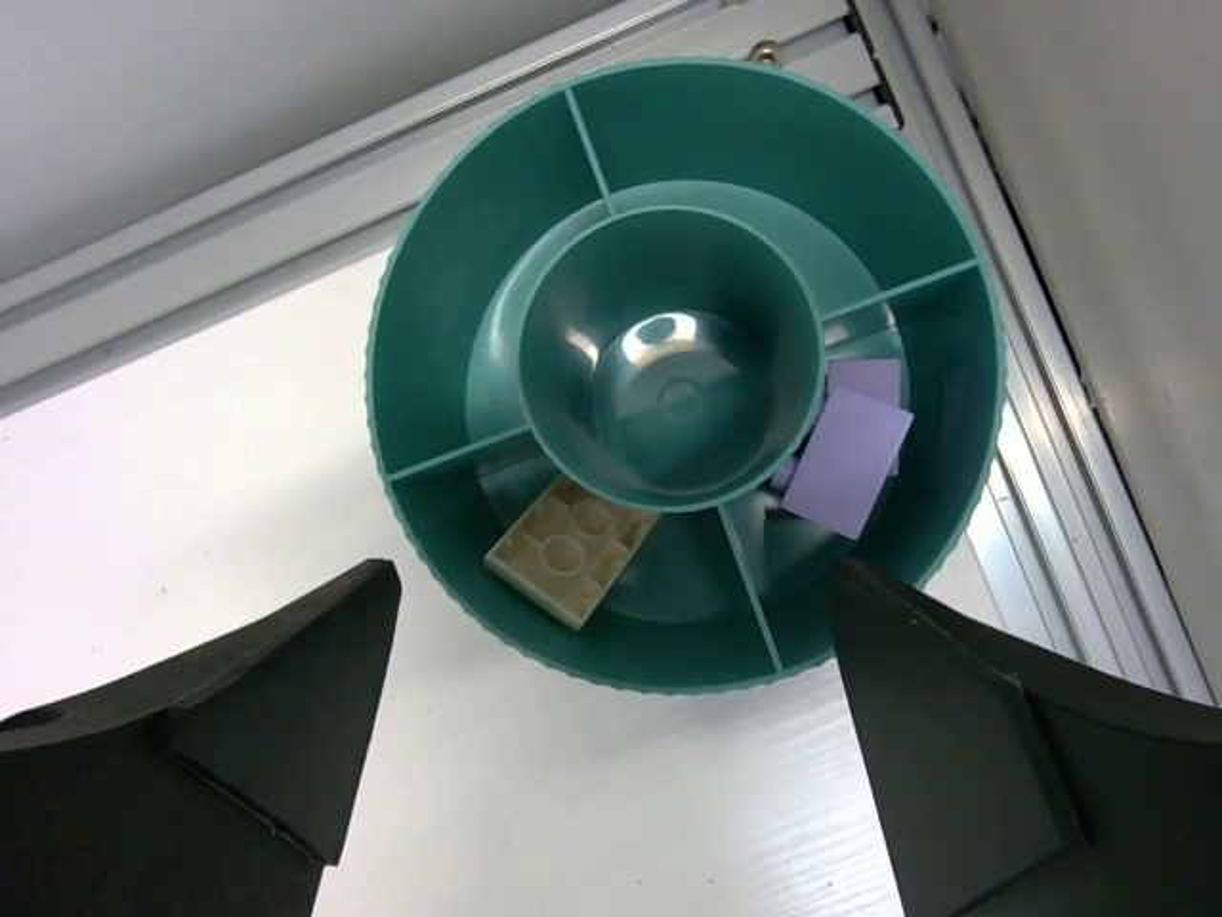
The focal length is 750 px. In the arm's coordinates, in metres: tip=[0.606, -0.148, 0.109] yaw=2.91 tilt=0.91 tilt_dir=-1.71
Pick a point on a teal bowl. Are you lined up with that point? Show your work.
Teal bowl: pixel (411, 287)
Where the gripper would land if lowered vertically: (640, 553)
Gap right in the picture ≈ -0.054 m
Gap up in the picture ≈ 0.069 m
Picture right, in the arm's axes = (cos(yaw), sin(yaw)) = (cos(2.91), sin(2.91)) = (-0.973, 0.230)
Picture up, in the arm's axes = (-sin(yaw), cos(yaw)) = (-0.230, -0.973)
Move = gap right × picture right + gap up × picture up = -0.054 × (-0.973, 0.230) + 0.069 × (-0.230, -0.973) = (0.037, -0.080) m
Target = tip + move = (0.606, -0.148) + (0.037, -0.080) = (0.643, -0.228) m
Distance to move = √(0.037² + (-0.080)²) = 0.088 m
Lined up (within 0.02 m)? 0.088 ≥ 0.02, so no
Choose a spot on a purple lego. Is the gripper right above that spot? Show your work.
Purple lego: pixel (850, 461)
Where the gripper would land if lowered vertically: (640, 553)
Gap right in the picture ≈ 0.054 m
Gap up in the picture ≈ 0.024 m
Picture right, in the arm's axes = (cos(yaw), sin(yaw)) = (cos(2.91), sin(2.91)) = (-0.973, 0.230)
Picture up, in the arm's axes = (-sin(yaw), cos(yaw)) = (-0.230, -0.973)
Move = gap right × picture right + gap up × picture up = 0.054 × (-0.973, 0.230) + 0.024 × (-0.230, -0.973) = (-0.058, -0.011) m
Target = tip + move = (0.606, -0.148) + (-0.058, -0.011) = (0.548, -0.159) m
Distance to move = √((-0.058)² + (-0.011)²) = 0.059 m
Lined up (within 0.02 m)? 0.059 ≥ 0.02, so no
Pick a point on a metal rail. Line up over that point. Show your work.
Metal rail: pixel (231, 213)
Where the gripper would land if lowered vertically: (640, 553)
Gap right in the picture ≈ -0.174 m
Gap up in the picture ≈ 0.135 m
Picture right, in the arm's axes = (cos(yaw), sin(yaw)) = (cos(2.91), sin(2.91)) = (-0.973, 0.230)
Picture up, in the arm's axes = (-sin(yaw), cos(yaw)) = (-0.230, -0.973)
Move = gap right × picture right + gap up × picture up = -0.174 × (-0.973, 0.230) + 0.135 × (-0.230, -0.973) = (0.138, -0.171) m
Target = tip + move = (0.606, -0.148) + (0.138, -0.171) = (0.744, -0.319) m
Distance to move = √(0.138² + (-0.171)²) = 0.220 m
Lined up already (within 0.02 m)? 0.220 ≥ 0.02, so no
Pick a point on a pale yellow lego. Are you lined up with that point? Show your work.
Pale yellow lego: pixel (575, 551)
Where the gripper would land if lowered vertically: (640, 553)
Gap right in the picture ≈ -0.018 m
Gap up in the picture ≈ 0.001 m
Picture right, in the arm's axes = (cos(yaw), sin(yaw)) = (cos(2.91), sin(2.91)) = (-0.973, 0.230)
Picture up, in the arm's axes = (-sin(yaw), cos(yaw)) = (-0.230, -0.973)
Move = gap right × picture right + gap up × picture up = -0.018 × (-0.973, 0.230) + 0.001 × (-0.230, -0.973) = (0.017, -0.005) m
Target = tip + move = (0.606, -0.148) + (0.017, -0.005) = (0.623, -0.153) m
Distance to move = √(0.017² + (-0.005)²) = 0.018 m
Lined up (within 0.02 m)? 0.018 < 0.02, so yes
